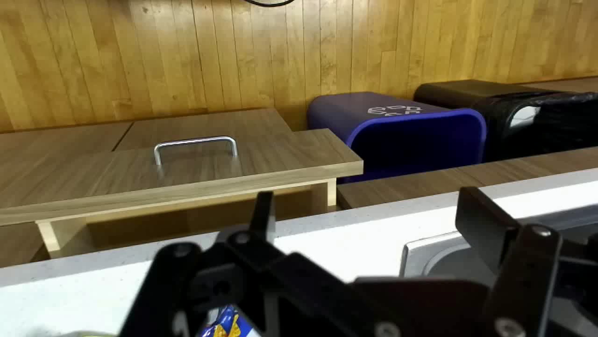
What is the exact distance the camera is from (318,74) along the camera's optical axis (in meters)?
1.183

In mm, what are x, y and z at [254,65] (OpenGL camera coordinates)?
(-152, 336, -1119)

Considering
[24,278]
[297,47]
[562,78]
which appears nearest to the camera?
[24,278]

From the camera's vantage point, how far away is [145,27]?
1002 millimetres

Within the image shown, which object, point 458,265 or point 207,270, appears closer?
point 207,270

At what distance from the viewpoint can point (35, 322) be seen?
0.374 metres

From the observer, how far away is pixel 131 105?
1.077m

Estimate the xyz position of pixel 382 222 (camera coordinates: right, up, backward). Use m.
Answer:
(0.104, -0.068, -0.437)

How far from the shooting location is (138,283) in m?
0.387

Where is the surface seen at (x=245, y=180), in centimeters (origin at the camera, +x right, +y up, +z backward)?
(-7.5, -1.6, -45.9)

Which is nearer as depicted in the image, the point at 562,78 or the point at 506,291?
the point at 506,291

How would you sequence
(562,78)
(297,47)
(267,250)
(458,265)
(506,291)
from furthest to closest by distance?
(562,78), (297,47), (458,265), (267,250), (506,291)

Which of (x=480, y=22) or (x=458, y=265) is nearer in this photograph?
(x=458, y=265)

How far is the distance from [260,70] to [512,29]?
97.2 cm

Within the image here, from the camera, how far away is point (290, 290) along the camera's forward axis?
8.6 cm

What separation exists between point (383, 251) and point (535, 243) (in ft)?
1.188

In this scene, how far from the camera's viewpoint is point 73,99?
3.393 feet

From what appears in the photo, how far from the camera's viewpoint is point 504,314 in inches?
2.91

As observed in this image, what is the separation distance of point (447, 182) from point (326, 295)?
0.553 metres

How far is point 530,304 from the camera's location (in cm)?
7.8

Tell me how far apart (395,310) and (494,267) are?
70 millimetres

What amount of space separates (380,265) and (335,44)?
87.9cm

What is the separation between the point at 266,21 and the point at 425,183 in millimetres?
764
